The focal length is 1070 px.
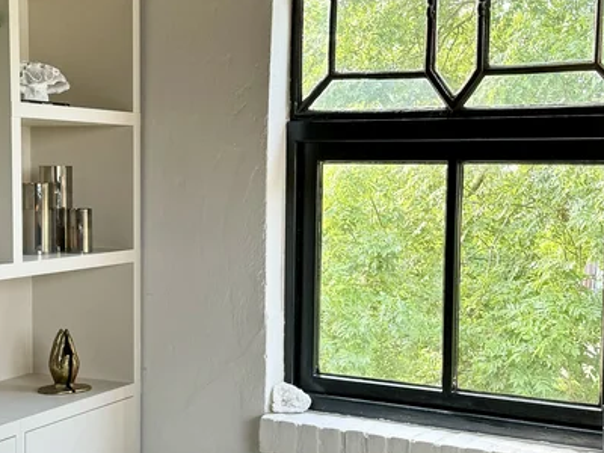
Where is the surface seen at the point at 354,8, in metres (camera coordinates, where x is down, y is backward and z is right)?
(-0.61, -3.04, 0.14)

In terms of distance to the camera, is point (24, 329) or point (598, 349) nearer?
point (598, 349)

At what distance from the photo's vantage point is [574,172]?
2.79 metres

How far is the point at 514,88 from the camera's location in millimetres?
2845

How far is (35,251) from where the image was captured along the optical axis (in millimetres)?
3007

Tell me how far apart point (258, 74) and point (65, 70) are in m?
0.65

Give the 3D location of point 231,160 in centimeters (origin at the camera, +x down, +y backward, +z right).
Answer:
(-19, -309, -20)

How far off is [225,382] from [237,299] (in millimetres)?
250

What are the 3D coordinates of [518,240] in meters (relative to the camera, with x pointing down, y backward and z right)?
(0.04, -2.86, 0.57)

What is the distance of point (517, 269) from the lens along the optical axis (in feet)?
9.40

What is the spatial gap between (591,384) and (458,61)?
2.99 feet

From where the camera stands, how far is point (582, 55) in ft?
9.05

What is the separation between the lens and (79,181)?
326cm

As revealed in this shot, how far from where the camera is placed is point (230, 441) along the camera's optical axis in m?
3.12

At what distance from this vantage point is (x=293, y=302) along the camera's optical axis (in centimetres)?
313

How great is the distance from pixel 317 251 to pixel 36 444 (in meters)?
0.97

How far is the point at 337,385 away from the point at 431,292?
398 millimetres

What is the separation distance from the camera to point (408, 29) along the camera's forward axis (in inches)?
117

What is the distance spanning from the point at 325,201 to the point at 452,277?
442 millimetres
